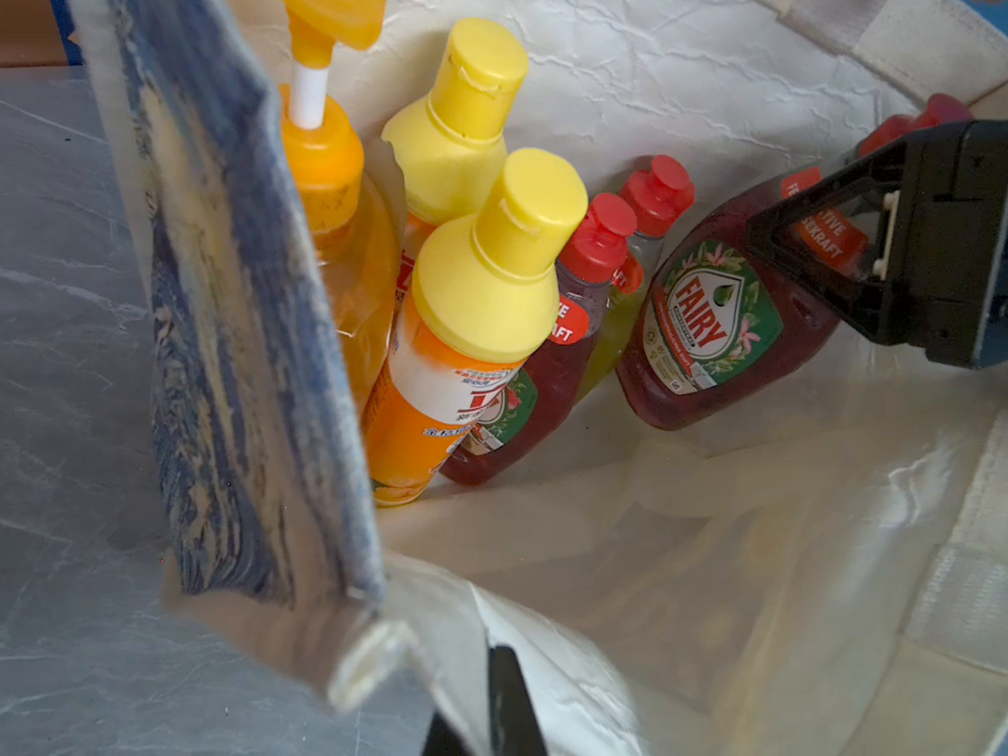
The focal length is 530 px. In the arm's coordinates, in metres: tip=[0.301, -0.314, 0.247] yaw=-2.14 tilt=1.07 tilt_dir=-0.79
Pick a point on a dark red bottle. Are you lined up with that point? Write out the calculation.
Dark red bottle: pixel (521, 417)
Spot straight below the gripper: (326, 712)
Offset right in the picture ≈ 0.071 m
Offset up in the picture ≈ 0.128 m
Picture right, in the arm's axes = (cos(yaw), sin(yaw)) = (cos(-2.14), sin(-2.14)) = (-0.539, -0.842)
Picture up, in the arm's axes = (-sin(yaw), cos(yaw)) = (0.842, -0.539)
Move = offset right × picture right + offset up × picture up = 0.071 × (-0.539, -0.842) + 0.128 × (0.842, -0.539) = (0.070, -0.129) m
Goal = tip + move = (0.301, -0.314) + (0.070, -0.129) = (0.371, -0.443) m
Distance to move = √(0.070² + (-0.129)²) = 0.147 m
Lined up (within 0.02 m)? 0.147 ≥ 0.02, so no
